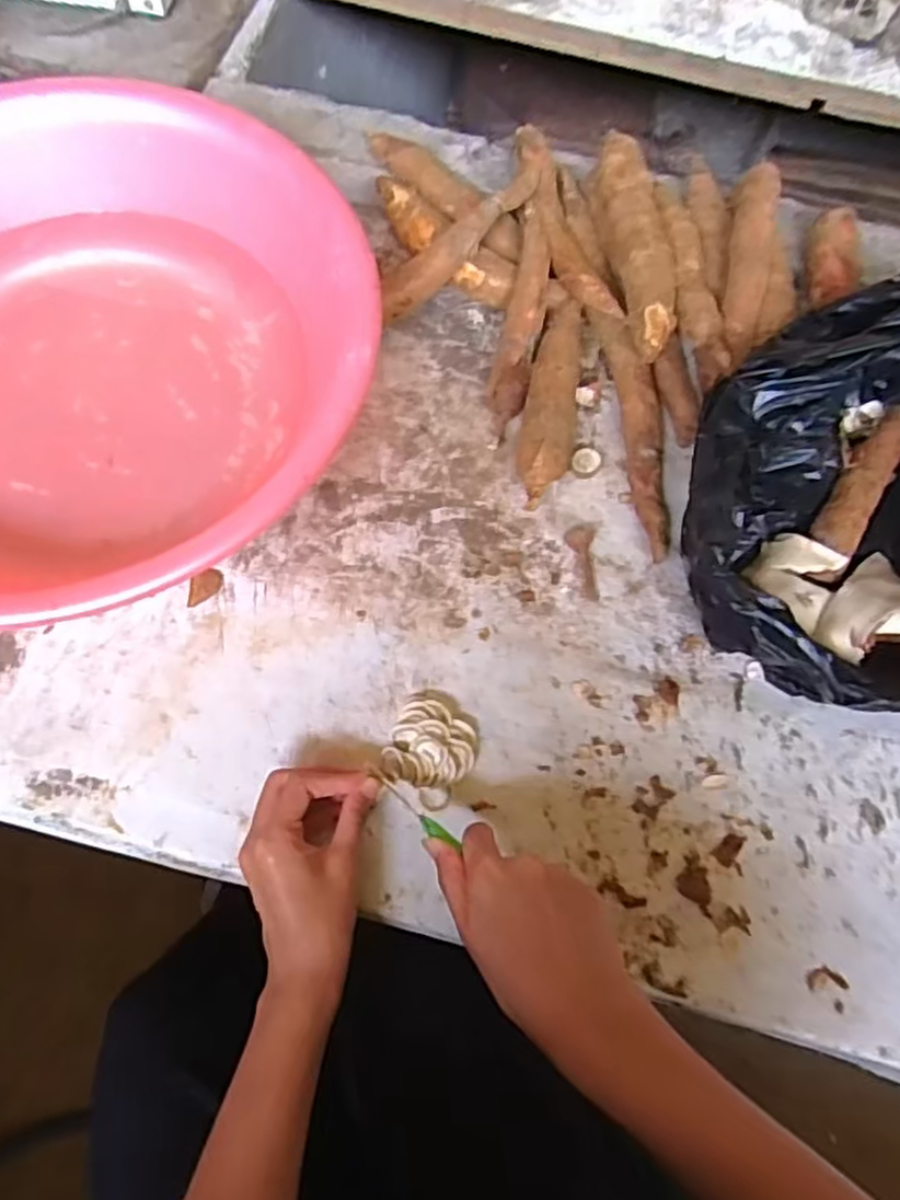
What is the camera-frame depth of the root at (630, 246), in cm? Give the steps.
Opposite edges: (606, 134), (664, 348)
True span across the view ≈ 16.8 cm
Apparent span = √((664 − 606)² + (348 − 134)²) = 222 px
Focal length ≈ 760 px
Distance = focal length × true span ÷ apparent span = 760 × 16.8 ÷ 222 = 57.5 cm
